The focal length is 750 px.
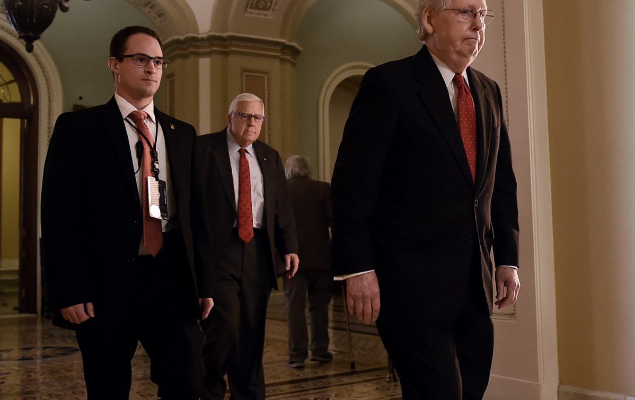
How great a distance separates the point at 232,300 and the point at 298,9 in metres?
6.49

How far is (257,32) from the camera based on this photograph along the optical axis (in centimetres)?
918

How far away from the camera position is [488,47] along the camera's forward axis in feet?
12.7

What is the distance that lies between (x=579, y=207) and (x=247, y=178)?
1.60 meters

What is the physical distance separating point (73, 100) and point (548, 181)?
754 centimetres

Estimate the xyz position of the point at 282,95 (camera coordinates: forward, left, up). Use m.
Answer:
(9.35, 0.44, 1.30)

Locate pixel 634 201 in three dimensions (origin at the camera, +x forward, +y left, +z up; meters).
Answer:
(3.36, -1.43, 0.00)

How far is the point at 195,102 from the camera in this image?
909 centimetres

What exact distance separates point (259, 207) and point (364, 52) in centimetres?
778

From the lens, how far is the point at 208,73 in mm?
9057

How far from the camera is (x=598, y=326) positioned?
3516mm

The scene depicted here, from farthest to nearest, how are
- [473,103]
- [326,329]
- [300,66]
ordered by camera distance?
[300,66], [326,329], [473,103]

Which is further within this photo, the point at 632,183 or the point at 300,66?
the point at 300,66

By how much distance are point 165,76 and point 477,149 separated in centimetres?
818

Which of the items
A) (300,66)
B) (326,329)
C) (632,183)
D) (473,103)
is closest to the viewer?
(473,103)

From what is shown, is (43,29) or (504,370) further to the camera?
(43,29)

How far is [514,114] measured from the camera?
3.72 metres

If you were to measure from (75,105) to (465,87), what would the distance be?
8576 mm

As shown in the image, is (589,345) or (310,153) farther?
(310,153)

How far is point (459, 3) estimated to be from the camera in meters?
1.86

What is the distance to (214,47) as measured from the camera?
29.6 ft

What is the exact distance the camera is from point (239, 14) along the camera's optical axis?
896 cm

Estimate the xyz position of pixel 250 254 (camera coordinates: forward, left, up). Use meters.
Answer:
(3.54, 0.31, -0.26)
